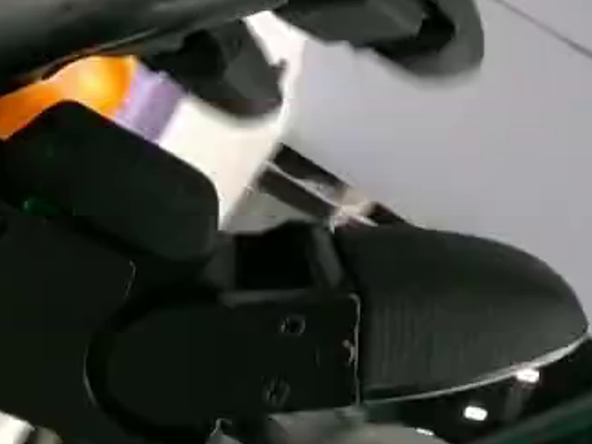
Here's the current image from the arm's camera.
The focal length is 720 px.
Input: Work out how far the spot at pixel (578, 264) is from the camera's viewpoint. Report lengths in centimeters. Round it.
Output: About 84 centimeters.
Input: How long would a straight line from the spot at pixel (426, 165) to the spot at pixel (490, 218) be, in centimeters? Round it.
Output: About 10 centimeters.
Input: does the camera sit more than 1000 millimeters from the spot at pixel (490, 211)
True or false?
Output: False.
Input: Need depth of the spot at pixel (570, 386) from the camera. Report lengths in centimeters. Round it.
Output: About 318 centimeters.
